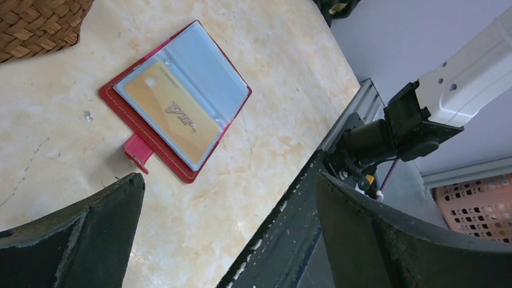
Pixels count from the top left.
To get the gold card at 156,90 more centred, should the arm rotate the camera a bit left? yes
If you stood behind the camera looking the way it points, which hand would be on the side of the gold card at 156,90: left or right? left
